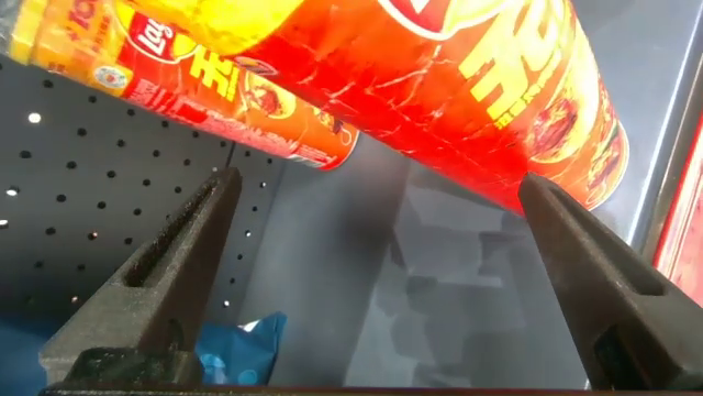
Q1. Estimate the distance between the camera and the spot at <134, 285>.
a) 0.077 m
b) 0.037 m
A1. a)

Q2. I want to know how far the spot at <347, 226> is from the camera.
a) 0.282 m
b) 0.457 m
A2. a)

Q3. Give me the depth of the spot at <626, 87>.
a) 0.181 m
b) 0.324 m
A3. a)

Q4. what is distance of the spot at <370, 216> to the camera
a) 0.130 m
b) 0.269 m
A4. b)

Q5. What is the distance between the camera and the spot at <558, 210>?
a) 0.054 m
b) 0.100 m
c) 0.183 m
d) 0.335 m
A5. b)

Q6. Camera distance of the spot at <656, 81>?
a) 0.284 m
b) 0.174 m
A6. b)

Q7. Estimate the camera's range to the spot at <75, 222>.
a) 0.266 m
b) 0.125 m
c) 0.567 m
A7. a)

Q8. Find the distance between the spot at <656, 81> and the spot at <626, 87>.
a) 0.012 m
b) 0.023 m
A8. a)

